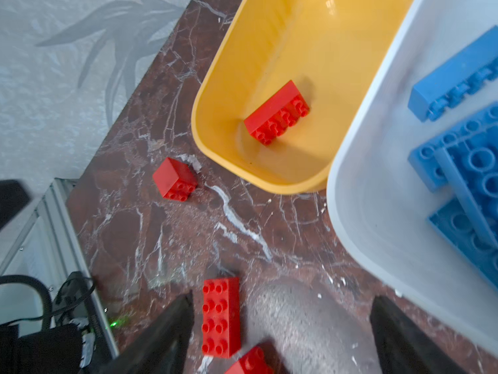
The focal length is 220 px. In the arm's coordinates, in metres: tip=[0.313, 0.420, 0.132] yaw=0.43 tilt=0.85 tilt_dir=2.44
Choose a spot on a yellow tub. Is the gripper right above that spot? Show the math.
Yellow tub: pixel (312, 31)
Going straight down, the gripper lands at: (334, 273)
Offset right in the picture ≈ -0.006 m
Offset up in the picture ≈ 0.248 m
Picture right, in the arm's axes = (cos(yaw), sin(yaw)) = (cos(0.43), sin(0.43)) = (0.909, 0.417)
Picture up, in the arm's axes = (-sin(yaw), cos(yaw)) = (-0.417, 0.909)
Move = offset right × picture right + offset up × picture up = -0.006 × (0.909, 0.417) + 0.248 × (-0.417, 0.909) = (-0.109, 0.223) m
New position = tip + move = (0.313, 0.420) + (-0.109, 0.223) = (0.204, 0.643) m
Distance to move = √((-0.109)² + 0.223²) = 0.248 m
Lined up (within 0.02 m)? 0.248 ≥ 0.02, so no
